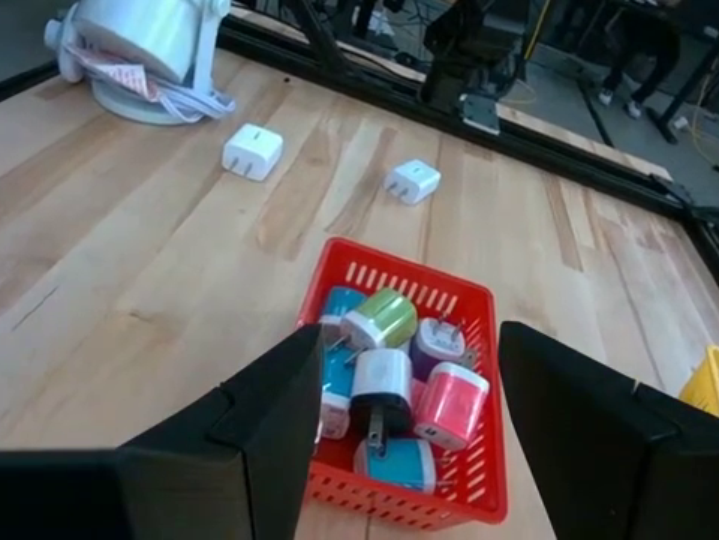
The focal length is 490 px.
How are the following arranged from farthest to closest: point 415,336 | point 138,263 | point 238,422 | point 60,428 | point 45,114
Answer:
1. point 45,114
2. point 138,263
3. point 415,336
4. point 60,428
5. point 238,422

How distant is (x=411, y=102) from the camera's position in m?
0.616

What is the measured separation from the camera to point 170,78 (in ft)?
1.397

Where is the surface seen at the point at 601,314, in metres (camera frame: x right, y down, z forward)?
(0.220, 0.040, 0.435)

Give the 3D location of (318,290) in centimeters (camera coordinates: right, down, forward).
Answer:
(-2.4, 1.2, 28.7)

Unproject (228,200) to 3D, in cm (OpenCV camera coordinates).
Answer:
(-10.7, -5.7, 40.3)

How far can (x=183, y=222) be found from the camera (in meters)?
0.369

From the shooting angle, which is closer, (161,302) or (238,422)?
(238,422)

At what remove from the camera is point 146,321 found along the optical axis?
0.978 ft

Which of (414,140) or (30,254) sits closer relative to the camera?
(30,254)

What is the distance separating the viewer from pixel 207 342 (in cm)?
30.0

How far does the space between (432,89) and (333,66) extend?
0.127m

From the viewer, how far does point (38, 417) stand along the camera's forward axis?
24.2 centimetres

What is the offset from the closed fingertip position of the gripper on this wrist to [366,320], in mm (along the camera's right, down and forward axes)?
(-11, 10, 158)

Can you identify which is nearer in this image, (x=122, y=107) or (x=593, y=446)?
(x=593, y=446)

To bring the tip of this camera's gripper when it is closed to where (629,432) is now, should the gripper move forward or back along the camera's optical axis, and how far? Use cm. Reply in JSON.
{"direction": "back", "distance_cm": 4.9}

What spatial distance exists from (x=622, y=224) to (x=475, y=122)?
8.71 inches

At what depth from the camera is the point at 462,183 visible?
21.16 inches

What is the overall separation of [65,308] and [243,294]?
4.08 inches

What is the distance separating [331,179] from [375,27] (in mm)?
2740

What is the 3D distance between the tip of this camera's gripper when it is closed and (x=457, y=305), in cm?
22.0

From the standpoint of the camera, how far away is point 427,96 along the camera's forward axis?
614 mm

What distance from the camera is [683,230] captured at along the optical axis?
625mm

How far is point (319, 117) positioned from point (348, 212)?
171mm

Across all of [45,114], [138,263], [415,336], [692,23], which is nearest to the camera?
[415,336]

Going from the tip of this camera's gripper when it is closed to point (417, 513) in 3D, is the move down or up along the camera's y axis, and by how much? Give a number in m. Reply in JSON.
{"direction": "down", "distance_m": 0.095}

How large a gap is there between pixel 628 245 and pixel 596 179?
0.401ft
